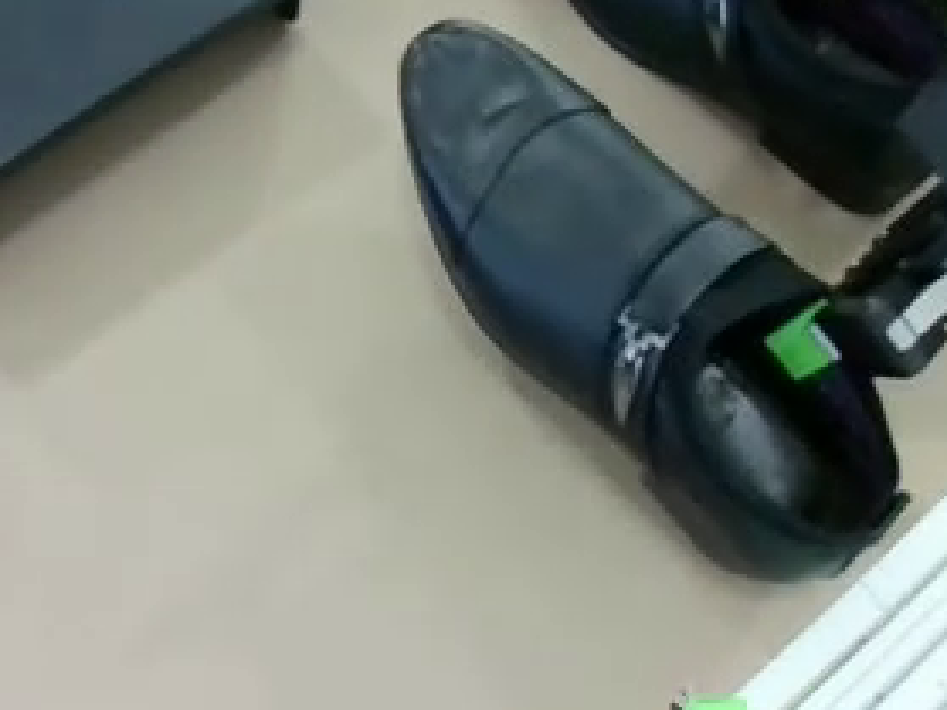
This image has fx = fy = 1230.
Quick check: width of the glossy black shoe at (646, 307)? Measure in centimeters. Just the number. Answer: 9.6
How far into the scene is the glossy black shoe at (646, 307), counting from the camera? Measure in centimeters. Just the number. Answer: 44.3
